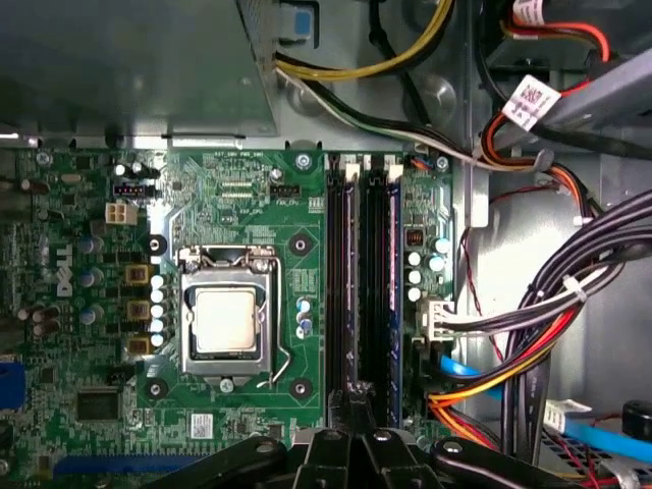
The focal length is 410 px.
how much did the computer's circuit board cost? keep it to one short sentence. i can't tell its price from a photo.
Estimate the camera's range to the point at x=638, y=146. About 14.7 cm
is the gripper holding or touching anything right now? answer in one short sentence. it doesn't look like it's holding anything, though its tips are over the ends of the memory sticks so i can't tell if they're touching.
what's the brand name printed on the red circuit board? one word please dell, but the board is green
